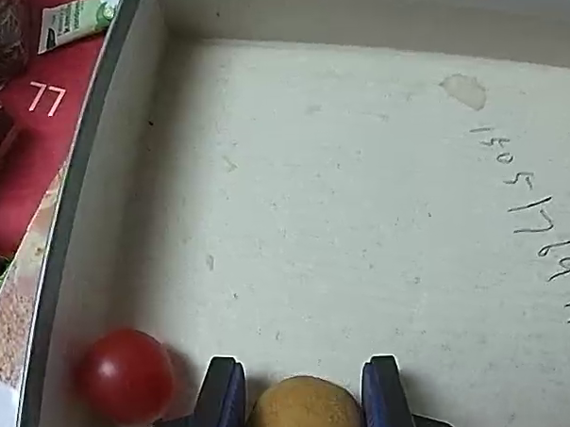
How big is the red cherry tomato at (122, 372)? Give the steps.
Real span ≈ 2.1 cm
Edges: (89, 347), (167, 406)
Span in pixels = √((167 - 89)² + (406 - 347)²) = 98 px
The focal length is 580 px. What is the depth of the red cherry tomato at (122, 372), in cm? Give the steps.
Depth = focal length · real span / span in pixels = 580 · 2.1 / 98 = 12.4 cm
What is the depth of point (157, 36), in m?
0.156
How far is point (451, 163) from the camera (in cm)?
14.9
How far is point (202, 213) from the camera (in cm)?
14.7
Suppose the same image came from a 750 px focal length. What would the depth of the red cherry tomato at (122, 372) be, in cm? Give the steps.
Depth = focal length · real span / span in pixels = 750 · 2.1 / 98 = 16.1 cm
